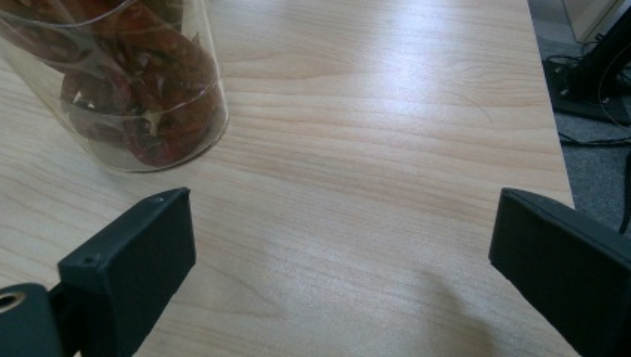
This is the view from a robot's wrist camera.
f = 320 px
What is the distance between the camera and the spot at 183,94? 11.5 centimeters
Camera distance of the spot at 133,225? 6.6 centimeters
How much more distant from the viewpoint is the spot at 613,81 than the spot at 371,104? 99.3 centimeters
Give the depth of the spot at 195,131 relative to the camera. 12.8 centimeters
